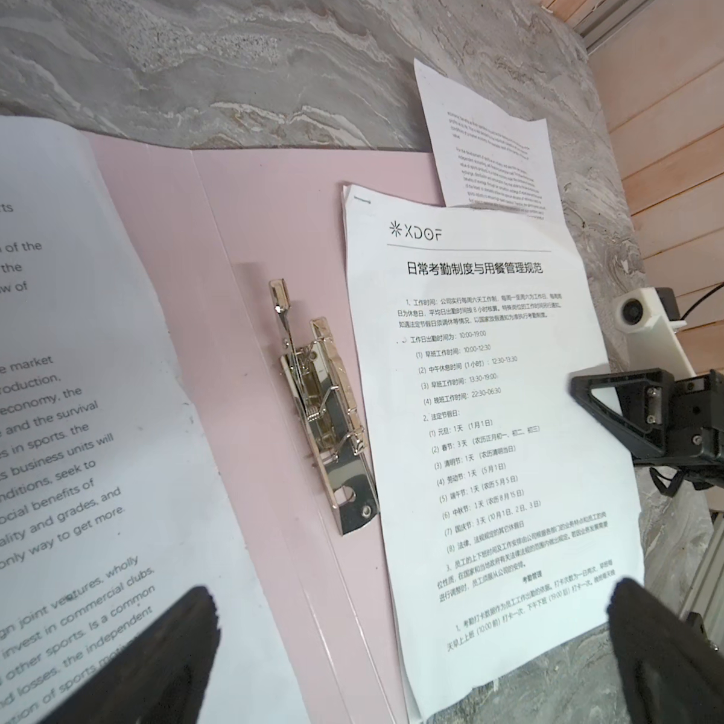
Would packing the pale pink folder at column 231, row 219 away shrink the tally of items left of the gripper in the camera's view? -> Yes
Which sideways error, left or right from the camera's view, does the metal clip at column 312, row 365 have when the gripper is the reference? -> Left
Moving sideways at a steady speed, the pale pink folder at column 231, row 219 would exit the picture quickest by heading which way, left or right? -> Left
